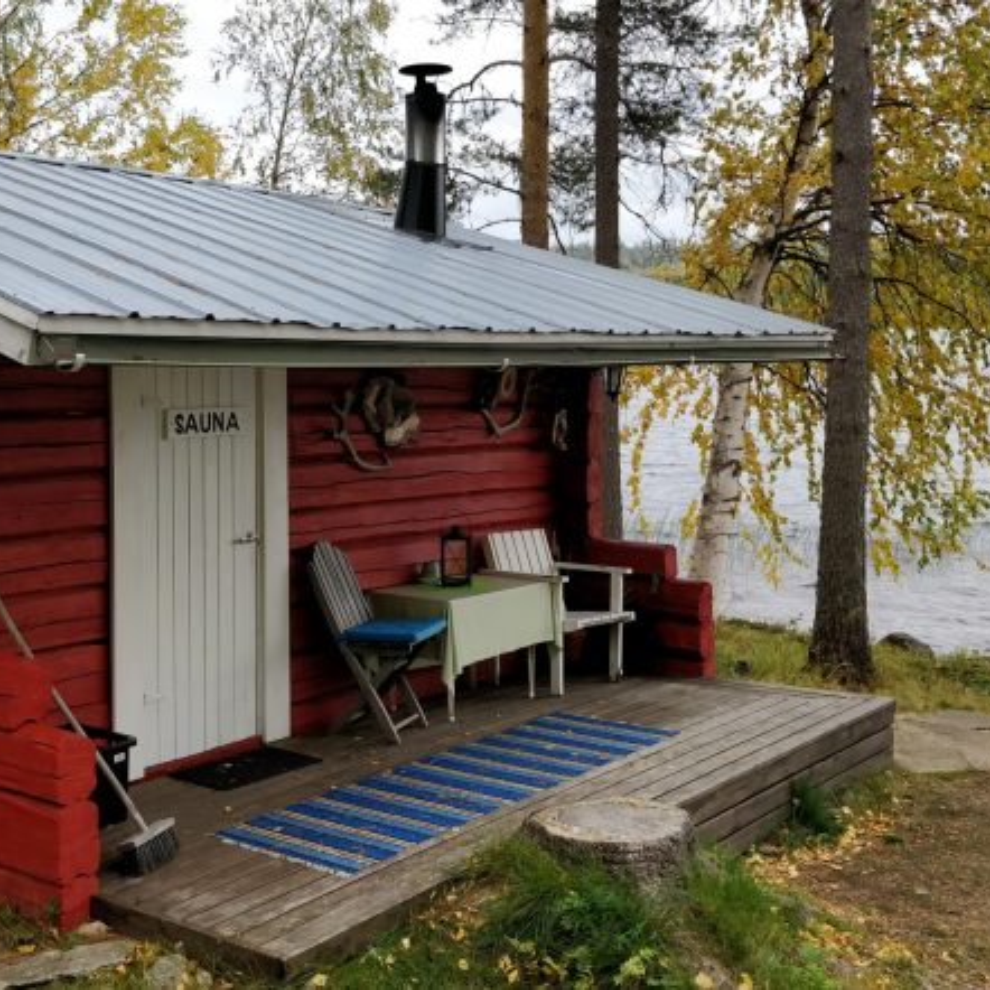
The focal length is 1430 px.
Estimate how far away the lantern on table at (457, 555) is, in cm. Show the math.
Edges: (455, 525), (455, 586)
Actual size: about 34.6 cm
Size in pixels = 586 - 525 = 61 px
Depth = focal length * actual size / size in pixels = 1430 * 34.6 / 61 = 811.1 cm
